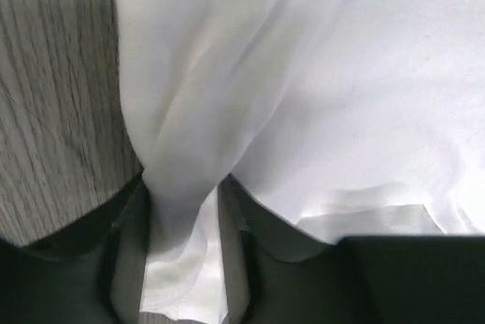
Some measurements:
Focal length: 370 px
(1) How far are the fingers' ends from the cloth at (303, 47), in meters? Return JSON.
Solution: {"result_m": 0.068}
